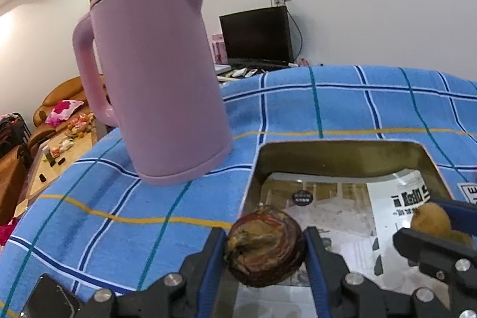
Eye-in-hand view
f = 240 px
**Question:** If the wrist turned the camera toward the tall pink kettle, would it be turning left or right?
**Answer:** Left

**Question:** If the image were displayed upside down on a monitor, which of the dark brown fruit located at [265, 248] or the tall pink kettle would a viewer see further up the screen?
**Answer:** The dark brown fruit

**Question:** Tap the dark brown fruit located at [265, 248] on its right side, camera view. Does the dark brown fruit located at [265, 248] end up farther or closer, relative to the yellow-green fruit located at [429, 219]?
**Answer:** Farther

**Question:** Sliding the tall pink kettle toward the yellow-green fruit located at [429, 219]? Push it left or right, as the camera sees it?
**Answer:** Right

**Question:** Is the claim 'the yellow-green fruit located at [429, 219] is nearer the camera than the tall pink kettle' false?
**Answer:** No

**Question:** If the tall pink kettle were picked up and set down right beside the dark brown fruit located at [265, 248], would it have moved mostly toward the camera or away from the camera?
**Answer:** Toward the camera

